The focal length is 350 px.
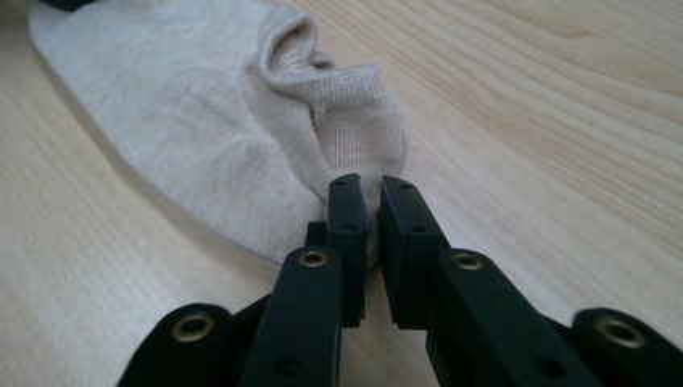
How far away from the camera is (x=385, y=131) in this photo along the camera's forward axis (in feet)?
0.367

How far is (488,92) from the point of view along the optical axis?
14.4cm

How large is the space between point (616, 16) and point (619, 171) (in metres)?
0.092

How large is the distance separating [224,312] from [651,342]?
0.227 ft

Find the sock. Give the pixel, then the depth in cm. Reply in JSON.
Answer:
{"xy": [200, 121], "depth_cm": 11.6}

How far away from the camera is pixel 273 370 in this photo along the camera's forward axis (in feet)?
0.155

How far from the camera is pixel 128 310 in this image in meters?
0.104

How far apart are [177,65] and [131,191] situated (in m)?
0.051

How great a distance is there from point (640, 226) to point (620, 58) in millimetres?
83

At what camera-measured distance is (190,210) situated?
100 millimetres

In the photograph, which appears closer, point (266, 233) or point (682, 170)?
point (266, 233)

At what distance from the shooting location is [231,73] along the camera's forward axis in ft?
0.422

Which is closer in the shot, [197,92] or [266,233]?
[266,233]

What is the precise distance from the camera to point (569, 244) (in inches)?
4.49

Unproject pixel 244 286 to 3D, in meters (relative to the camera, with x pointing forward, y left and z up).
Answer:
(0.106, 0.029, -0.028)

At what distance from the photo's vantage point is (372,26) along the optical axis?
0.528 ft

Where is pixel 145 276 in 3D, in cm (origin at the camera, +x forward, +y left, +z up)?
(10.9, 6.1, -2.6)

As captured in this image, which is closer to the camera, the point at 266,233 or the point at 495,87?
the point at 266,233
